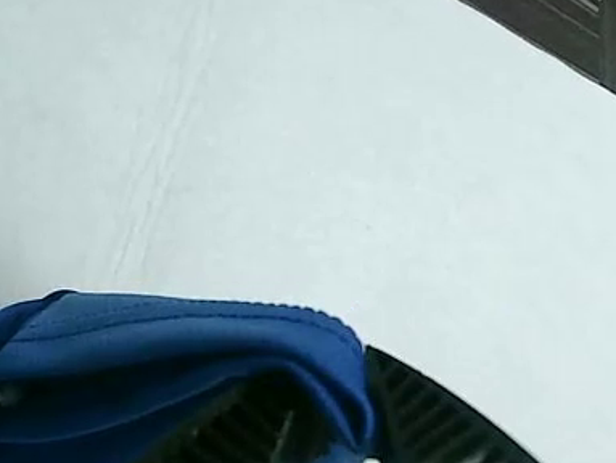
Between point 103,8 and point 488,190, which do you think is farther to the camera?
point 488,190

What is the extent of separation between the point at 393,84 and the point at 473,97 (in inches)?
2.22

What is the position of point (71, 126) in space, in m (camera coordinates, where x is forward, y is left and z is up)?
(0.304, 0.093, 0.042)

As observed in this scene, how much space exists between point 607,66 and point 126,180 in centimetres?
155.7

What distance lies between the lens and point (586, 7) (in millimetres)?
1649

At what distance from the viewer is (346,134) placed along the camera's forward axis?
0.366 metres

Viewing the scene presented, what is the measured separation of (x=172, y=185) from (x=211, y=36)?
7.9 cm

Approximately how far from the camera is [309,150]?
0.353m

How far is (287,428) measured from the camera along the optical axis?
4.36 inches

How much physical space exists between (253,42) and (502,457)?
0.290 m

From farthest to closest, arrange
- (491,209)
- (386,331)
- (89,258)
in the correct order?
(491,209), (386,331), (89,258)

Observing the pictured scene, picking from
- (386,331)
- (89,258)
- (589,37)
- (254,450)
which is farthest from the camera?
(589,37)

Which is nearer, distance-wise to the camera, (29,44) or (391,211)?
(29,44)

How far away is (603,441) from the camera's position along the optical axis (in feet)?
1.262

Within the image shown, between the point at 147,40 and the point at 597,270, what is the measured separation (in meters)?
0.282

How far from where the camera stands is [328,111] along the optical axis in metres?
0.365

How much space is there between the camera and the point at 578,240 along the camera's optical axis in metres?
0.423

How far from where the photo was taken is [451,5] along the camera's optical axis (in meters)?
0.430

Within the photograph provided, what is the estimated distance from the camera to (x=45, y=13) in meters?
0.314

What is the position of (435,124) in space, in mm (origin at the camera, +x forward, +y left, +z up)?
(396, -70, 59)

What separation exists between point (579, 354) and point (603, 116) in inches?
6.71

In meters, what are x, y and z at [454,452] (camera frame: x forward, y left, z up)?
(0.101, -0.021, -0.031)

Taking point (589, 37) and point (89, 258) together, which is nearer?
point (89, 258)
